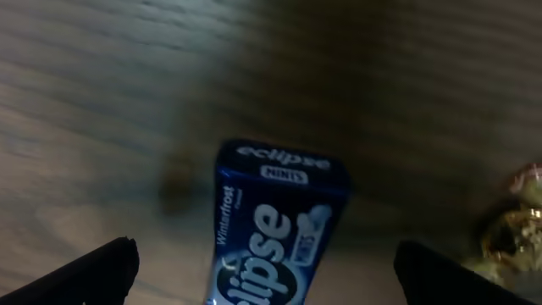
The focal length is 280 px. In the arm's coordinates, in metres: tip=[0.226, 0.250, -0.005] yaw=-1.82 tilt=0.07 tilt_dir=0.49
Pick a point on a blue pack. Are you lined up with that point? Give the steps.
Blue pack: pixel (275, 229)
Spot straight below the gripper: (270, 240)
Gap right in the image ~ 0.002 m
Gap up in the image ~ 0.015 m
Image right, in the arm's axes = (cos(yaw), sin(yaw)) = (cos(-1.82), sin(-1.82)) = (-0.247, -0.969)
Image up, in the arm's axes = (-sin(yaw), cos(yaw)) = (0.969, -0.247)
Move = gap right * image right + gap up * image up = 0.002 * (-0.247, -0.969) + 0.015 * (0.969, -0.247) = (0.014, -0.006) m
Target = tip + move = (0.226, 0.250) + (0.014, -0.006) = (0.240, 0.244) m
Length of the move = sqrt(0.014**2 + (-0.006)**2) = 0.015 m
Lined up (within 0.02 m)? 0.015 < 0.02, so yes
